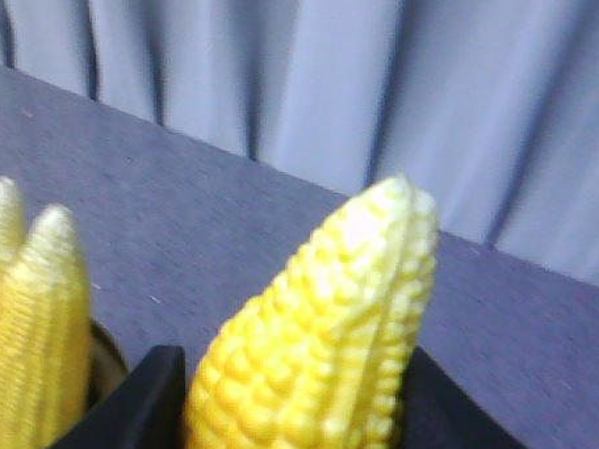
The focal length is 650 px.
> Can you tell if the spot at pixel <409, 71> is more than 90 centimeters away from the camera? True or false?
False
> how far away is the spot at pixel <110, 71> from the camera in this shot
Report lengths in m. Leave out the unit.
0.696
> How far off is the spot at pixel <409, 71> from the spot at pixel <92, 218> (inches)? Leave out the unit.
12.7
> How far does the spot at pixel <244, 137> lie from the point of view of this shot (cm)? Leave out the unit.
66.7
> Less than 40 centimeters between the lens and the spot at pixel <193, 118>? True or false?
False
